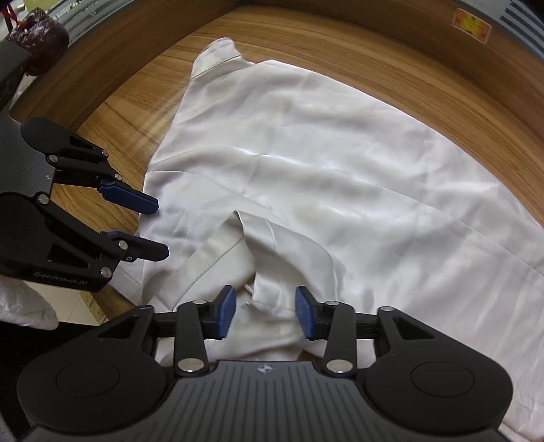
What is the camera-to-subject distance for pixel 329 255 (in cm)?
16.3

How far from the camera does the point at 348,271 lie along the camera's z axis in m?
0.18

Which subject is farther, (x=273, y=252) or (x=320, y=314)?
(x=273, y=252)

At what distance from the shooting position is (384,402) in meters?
0.04

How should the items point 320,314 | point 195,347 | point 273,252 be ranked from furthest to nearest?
point 273,252, point 320,314, point 195,347

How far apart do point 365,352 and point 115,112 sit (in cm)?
42.5

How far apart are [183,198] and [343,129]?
16.1cm

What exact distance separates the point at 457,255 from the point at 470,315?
5.2 cm

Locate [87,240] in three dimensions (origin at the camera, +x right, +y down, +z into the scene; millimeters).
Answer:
(-95, 3, 112)

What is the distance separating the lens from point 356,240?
0.589 ft

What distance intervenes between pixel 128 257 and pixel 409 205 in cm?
21.2

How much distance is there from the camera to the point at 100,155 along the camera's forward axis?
0.526ft

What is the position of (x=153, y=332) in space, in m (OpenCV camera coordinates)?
(-0.039, 0.034, 0.078)

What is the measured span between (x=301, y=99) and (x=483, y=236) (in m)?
0.22

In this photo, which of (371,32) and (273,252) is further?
(371,32)

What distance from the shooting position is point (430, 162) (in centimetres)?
19.3

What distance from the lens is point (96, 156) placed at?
6.22 inches

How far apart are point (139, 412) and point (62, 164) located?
16.0 cm

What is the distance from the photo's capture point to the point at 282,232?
15.3cm

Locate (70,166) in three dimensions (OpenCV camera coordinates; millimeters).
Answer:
(-130, -45, 129)

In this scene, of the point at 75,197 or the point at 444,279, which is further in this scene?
the point at 75,197

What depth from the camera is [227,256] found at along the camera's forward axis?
0.549 ft

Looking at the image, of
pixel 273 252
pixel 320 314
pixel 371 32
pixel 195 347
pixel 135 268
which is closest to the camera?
pixel 195 347
